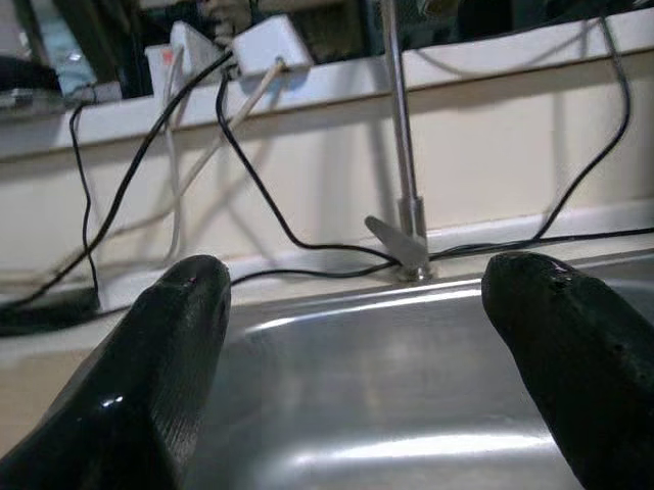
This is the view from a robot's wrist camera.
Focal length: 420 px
- Which one is closer to the lens, the surface at <421, 383> or the surface at <62, 57>, in this image? Format: JSON
- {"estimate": "surface at <421, 383>"}
- From where this photo was taken, how far away is the surface at <401, 131> (centimeters)? Format: JSON
- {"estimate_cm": 42.5}
- I want to know how far the steel sink at <410, 428> is from the camera. Use centimeters. Format: JSON
- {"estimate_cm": 45.4}
- Check which of the surface at <402, 328> and the surface at <156, 268> is farther from the camera. Format: JSON
- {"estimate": "surface at <156, 268>"}
- Give the depth of the surface at <362, 189> relative to the camera. Use centimeters. Format: JSON
- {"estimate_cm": 51.2}
